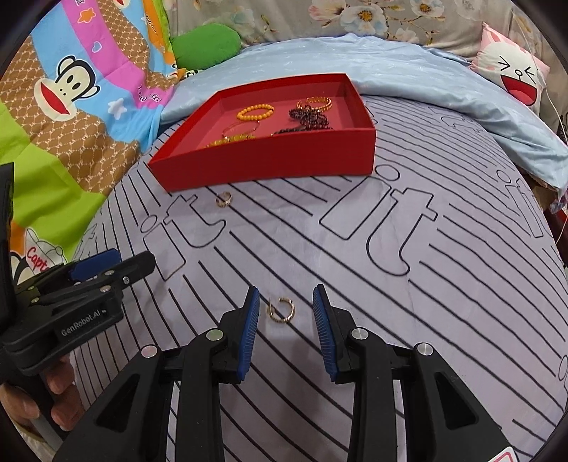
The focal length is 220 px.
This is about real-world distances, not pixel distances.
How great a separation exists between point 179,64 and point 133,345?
1.038 metres

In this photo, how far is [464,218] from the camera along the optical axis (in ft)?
0.483

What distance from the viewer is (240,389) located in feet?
0.376

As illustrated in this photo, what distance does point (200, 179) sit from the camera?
0.728 ft

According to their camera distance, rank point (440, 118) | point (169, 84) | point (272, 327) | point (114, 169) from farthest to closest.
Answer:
point (169, 84), point (114, 169), point (440, 118), point (272, 327)

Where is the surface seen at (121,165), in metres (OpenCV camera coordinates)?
(-0.328, -0.147, 0.332)

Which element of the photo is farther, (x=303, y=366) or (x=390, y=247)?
(x=390, y=247)

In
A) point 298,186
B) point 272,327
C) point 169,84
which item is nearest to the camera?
point 272,327

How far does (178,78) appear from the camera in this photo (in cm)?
61.6

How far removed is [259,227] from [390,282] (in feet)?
0.369

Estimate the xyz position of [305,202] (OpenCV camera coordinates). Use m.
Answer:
(0.018, -0.032, 0.190)

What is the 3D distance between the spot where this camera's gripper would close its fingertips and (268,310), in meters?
0.022

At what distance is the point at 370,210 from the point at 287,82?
0.973ft

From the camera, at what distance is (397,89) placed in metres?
0.282

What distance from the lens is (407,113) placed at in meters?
0.264

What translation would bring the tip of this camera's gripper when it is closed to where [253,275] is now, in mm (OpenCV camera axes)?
(-25, -10, 32)

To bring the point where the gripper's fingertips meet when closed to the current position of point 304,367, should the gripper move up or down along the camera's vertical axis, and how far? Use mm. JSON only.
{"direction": "down", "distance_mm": 41}

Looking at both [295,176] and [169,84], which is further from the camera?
[169,84]

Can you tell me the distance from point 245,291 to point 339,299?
0.218 ft

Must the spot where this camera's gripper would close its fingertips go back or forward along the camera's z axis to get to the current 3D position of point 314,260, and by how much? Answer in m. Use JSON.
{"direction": "forward", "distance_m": 0.029}

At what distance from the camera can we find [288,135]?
0.170 m

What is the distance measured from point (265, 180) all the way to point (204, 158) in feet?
0.214

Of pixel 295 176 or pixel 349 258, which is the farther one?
pixel 295 176

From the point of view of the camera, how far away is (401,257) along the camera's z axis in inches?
5.67

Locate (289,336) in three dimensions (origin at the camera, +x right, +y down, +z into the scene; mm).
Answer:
(3, 62, 131)

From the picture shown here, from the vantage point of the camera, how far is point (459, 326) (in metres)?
0.105

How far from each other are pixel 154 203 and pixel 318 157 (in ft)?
0.676
